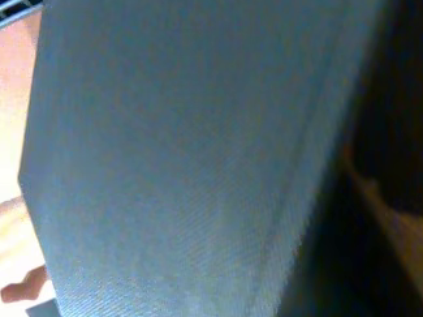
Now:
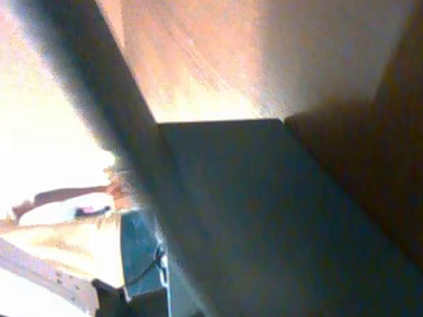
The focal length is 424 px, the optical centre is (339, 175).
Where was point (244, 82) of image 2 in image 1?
hidden
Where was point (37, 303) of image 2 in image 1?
out of view
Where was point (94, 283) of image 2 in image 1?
out of view
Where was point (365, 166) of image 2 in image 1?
hidden
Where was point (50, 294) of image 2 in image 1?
out of view
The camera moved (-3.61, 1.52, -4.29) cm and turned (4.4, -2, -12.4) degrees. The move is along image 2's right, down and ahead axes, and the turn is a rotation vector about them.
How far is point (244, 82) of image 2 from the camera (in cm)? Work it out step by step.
In image 1: hidden, so can't triangulate
Depth by eye ≈ 34.5 cm
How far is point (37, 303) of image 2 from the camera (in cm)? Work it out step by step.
In image 1: out of view, so can't triangulate
Depth by eye ≈ 46.1 cm
